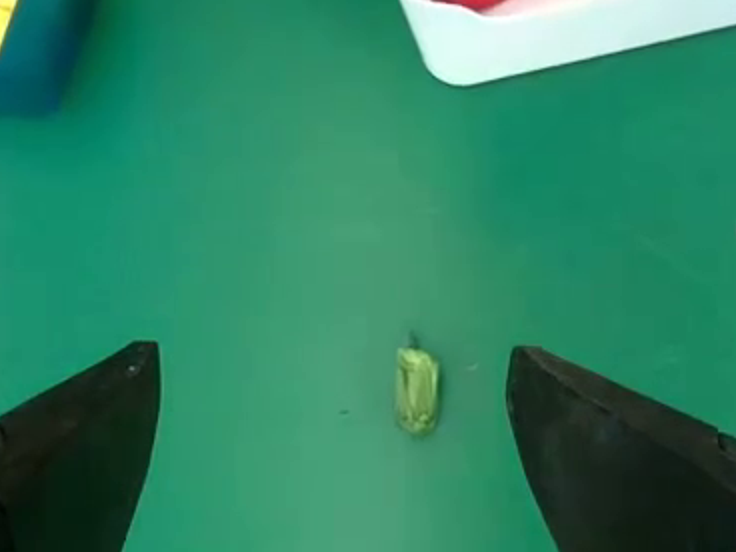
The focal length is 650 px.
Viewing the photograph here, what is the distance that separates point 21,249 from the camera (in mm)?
395

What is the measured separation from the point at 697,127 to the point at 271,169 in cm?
21.9

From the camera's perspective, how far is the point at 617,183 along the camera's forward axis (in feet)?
1.10

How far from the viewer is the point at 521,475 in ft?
1.01

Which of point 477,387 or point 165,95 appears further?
point 165,95

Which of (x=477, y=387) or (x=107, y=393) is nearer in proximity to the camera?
(x=107, y=393)

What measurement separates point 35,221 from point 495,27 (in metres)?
0.30

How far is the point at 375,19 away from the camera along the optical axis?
1.279ft

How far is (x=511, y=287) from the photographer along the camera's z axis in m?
0.33

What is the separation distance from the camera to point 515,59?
0.34m

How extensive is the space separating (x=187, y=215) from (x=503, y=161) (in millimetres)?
181

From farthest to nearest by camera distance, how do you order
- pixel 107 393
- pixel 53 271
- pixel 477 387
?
pixel 53 271 → pixel 477 387 → pixel 107 393

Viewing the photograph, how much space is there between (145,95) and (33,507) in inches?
15.47

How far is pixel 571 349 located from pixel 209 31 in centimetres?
29.3

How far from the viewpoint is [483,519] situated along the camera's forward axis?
1.002 ft

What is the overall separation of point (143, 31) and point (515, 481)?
36.2 centimetres

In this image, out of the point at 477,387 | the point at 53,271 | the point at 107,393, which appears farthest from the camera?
the point at 53,271

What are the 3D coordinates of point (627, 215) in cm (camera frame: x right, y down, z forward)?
(12.3, -3.0, 33.1)

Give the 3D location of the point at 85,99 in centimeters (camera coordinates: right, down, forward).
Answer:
(-19.3, -12.1, 41.8)

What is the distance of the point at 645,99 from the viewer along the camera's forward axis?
1.132ft

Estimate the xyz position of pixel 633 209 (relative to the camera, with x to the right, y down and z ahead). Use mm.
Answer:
(126, -33, 332)

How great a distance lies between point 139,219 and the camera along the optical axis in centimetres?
38.4
